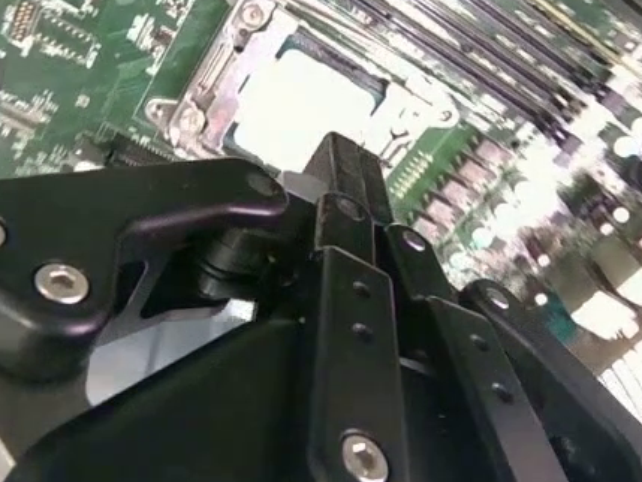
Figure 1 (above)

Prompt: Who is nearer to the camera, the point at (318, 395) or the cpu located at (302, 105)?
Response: The point at (318, 395).

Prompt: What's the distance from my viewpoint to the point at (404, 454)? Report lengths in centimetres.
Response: 6.8 centimeters.

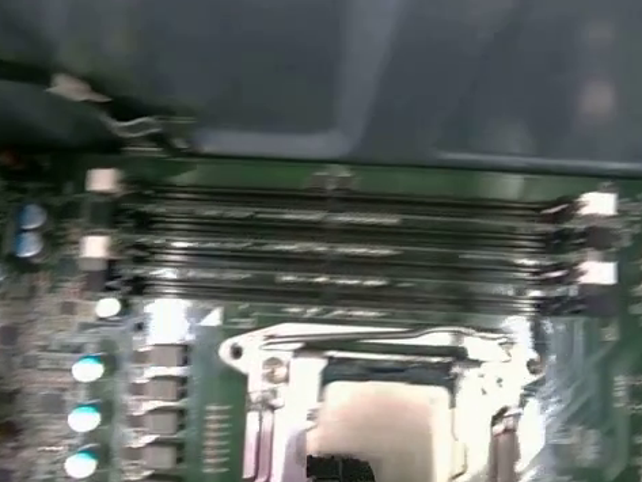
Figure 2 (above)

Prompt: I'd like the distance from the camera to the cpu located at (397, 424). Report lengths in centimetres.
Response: 16.2 centimeters.

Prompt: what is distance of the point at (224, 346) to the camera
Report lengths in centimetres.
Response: 17.1 centimeters.

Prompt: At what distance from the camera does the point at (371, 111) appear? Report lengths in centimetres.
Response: 14.5 centimeters.

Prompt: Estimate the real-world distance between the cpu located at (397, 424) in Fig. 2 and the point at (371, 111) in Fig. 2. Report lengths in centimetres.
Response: 9.3 centimeters.

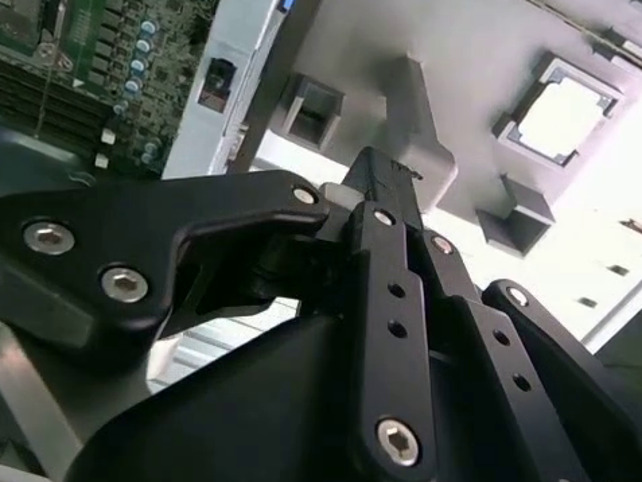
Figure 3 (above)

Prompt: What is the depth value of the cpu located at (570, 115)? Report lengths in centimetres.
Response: 33.3 centimeters.

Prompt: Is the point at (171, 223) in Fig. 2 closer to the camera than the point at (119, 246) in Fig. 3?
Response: No.

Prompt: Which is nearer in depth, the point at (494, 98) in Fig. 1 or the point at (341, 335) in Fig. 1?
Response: The point at (341, 335) in Fig. 1.

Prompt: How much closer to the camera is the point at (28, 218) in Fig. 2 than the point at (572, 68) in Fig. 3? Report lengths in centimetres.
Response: 15.0 centimeters.

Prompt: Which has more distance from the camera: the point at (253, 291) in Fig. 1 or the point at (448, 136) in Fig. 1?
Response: The point at (448, 136) in Fig. 1.

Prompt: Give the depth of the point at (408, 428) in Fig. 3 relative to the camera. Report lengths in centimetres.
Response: 6.7 centimeters.

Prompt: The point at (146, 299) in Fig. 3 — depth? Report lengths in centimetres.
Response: 7.2 centimeters.

